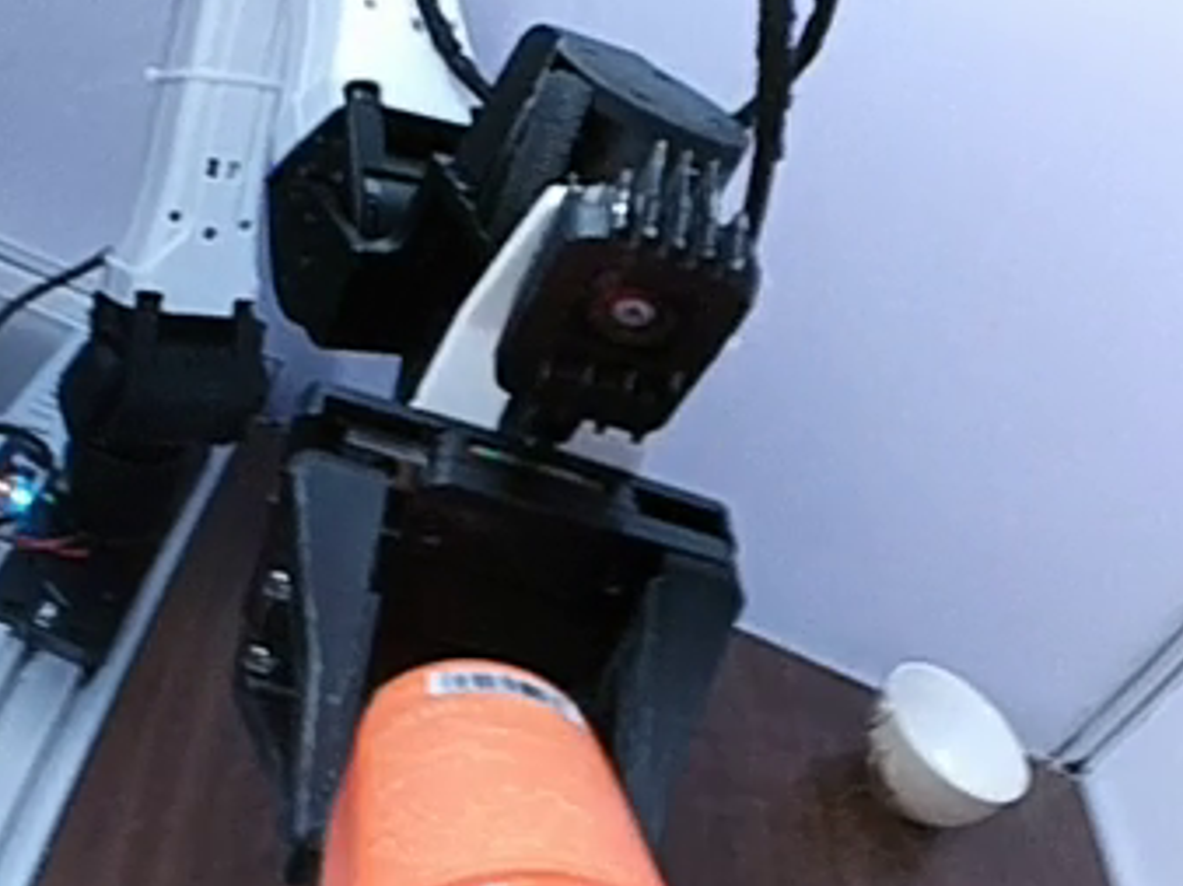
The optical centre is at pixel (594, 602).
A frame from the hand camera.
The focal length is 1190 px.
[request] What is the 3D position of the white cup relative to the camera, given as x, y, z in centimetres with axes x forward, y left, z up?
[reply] 78.1, -23.9, -10.7
